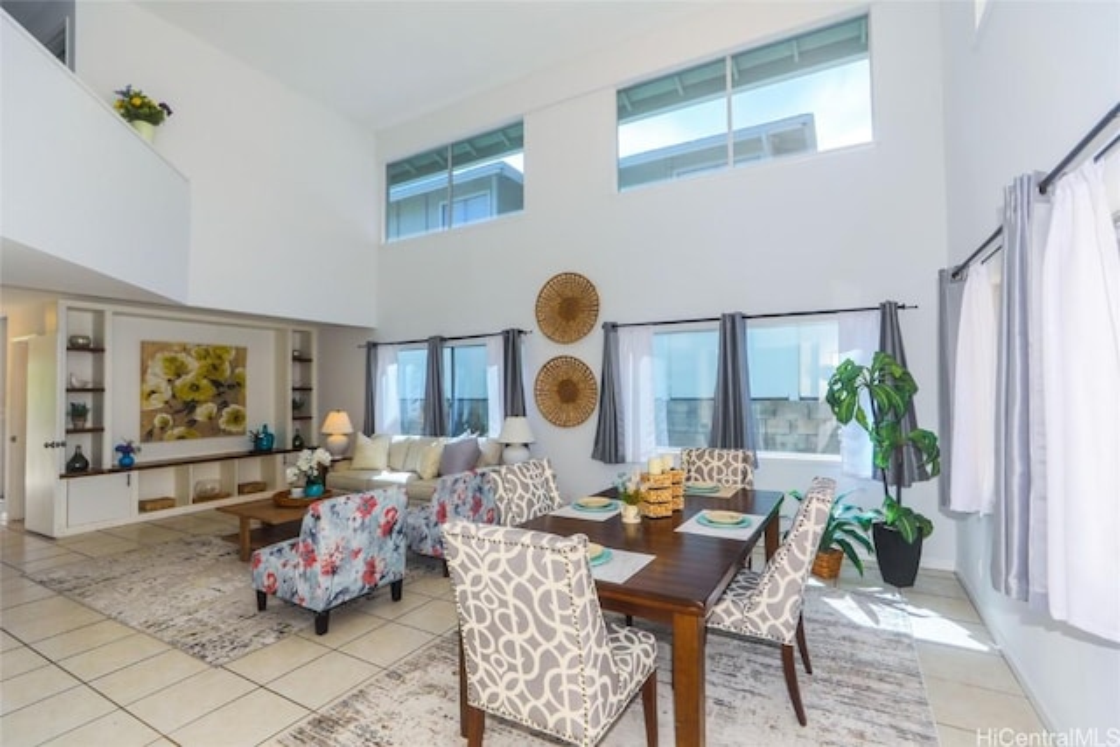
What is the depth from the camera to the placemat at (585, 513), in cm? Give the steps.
Edges: (552, 514), (620, 508)
Actual size across the view ≈ 36.2 cm
Size in pixels = √((620 − 552)² + (514 − 508)²) = 68 px
Focal length ≈ 530 px
Depth = focal length × actual size ÷ size in pixels = 530 × 36.2 ÷ 68 = 282.1 cm
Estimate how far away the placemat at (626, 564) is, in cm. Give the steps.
Edges: (592, 576), (654, 555)
Actual size across the view ≈ 24.8 cm
Size in pixels = √((654 − 592)² + (576 − 555)²) = 65 px
Depth = focal length × actual size ÷ size in pixels = 530 × 24.8 ÷ 65 = 202.2 cm
